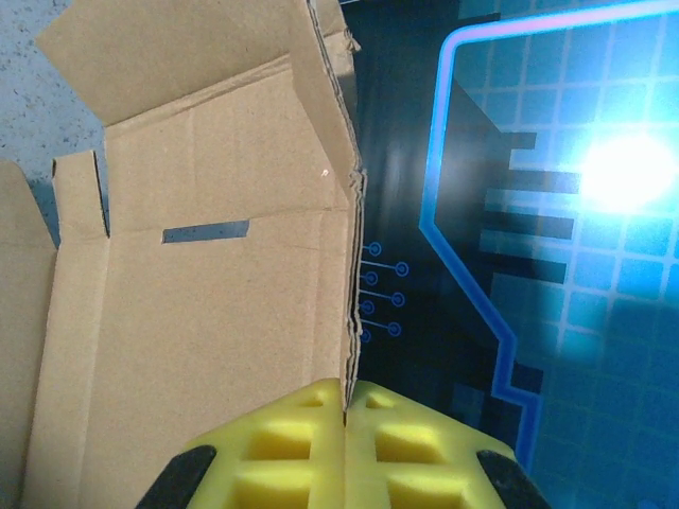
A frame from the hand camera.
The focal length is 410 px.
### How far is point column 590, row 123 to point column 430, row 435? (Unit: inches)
15.9

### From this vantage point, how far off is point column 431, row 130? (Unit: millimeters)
461

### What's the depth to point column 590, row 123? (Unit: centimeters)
37.5

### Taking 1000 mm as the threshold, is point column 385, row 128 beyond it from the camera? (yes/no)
No.

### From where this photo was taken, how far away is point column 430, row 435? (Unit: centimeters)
6.9

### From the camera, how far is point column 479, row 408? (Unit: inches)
17.5

